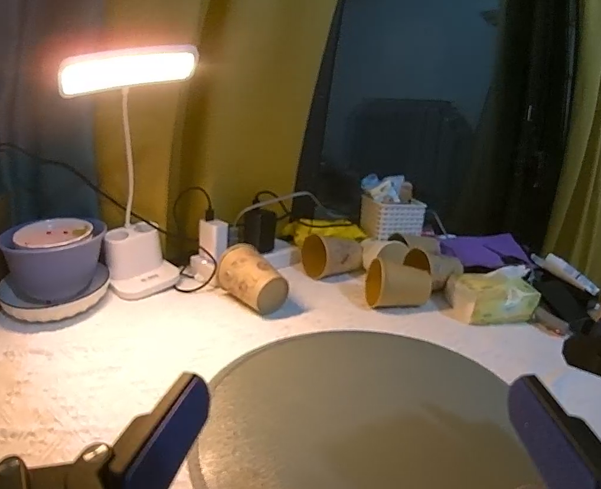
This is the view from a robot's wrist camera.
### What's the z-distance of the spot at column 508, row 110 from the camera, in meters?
Somewhere near 1.102 m.

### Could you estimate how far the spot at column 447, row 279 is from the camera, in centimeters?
It's 52.8 cm away.

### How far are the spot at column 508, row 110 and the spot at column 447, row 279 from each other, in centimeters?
About 95.4 cm.

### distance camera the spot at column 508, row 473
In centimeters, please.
I'd say 20.7 cm.

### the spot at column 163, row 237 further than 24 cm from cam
yes

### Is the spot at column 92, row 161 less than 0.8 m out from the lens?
yes

